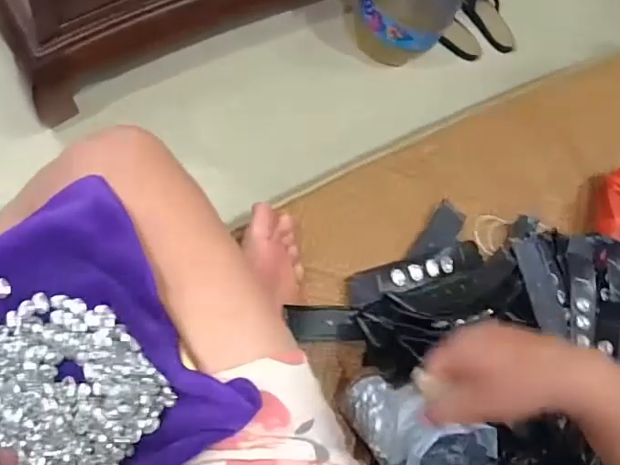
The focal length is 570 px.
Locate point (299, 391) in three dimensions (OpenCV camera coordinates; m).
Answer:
(-0.008, 0.113, 0.392)

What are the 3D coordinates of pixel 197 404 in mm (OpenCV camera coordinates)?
(-72, 109, 344)

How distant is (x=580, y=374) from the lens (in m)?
0.316

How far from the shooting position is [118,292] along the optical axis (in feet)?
1.194

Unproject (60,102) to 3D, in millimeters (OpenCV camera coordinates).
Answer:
(-463, -263, 982)

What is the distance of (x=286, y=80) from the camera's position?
1.181 metres

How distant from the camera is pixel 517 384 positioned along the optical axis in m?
0.334

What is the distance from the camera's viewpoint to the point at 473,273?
629mm

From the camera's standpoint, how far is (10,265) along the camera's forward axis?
344mm

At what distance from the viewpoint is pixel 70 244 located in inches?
14.05

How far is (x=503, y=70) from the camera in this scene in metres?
1.389

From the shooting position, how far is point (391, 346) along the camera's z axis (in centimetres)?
55.2
